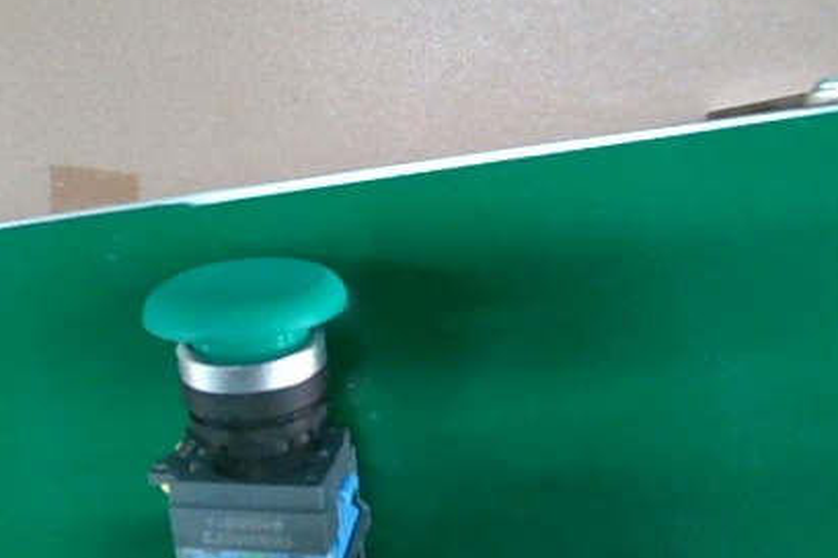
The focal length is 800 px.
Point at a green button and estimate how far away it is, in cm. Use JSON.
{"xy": [245, 310], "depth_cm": 15.4}
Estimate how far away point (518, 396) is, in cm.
17.3
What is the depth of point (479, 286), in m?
0.170
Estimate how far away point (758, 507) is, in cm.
17.3
